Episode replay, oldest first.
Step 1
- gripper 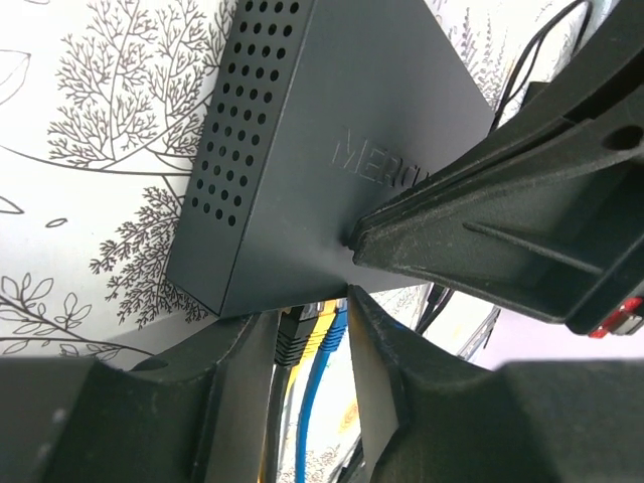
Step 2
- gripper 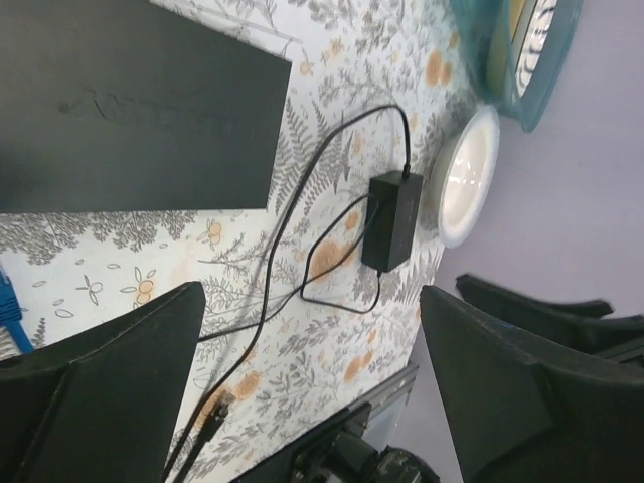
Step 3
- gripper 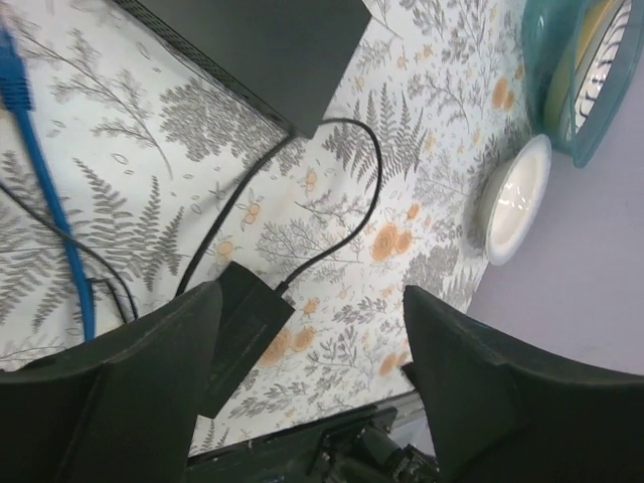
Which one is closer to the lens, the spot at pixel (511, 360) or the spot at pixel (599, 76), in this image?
The spot at pixel (511, 360).

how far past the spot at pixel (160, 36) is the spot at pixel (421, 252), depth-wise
31.1 centimetres.

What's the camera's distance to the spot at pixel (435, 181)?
48.0 centimetres.

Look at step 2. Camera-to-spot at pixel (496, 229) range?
69.1 centimetres.

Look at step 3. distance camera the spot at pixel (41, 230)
20.5 centimetres.

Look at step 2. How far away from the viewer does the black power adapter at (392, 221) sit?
42.7 centimetres.

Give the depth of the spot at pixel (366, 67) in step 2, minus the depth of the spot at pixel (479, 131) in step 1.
15.8 centimetres.

